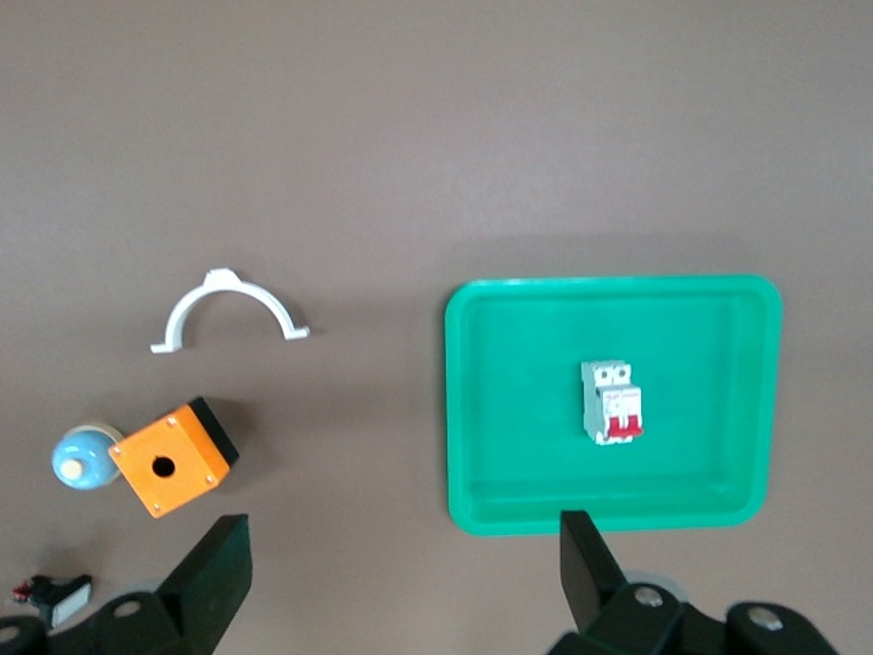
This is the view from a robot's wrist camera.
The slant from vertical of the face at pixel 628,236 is 90°.
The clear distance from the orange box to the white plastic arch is 49 millimetres.
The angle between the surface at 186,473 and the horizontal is 2°.
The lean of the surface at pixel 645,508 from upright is 37°.
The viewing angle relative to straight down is 10°.
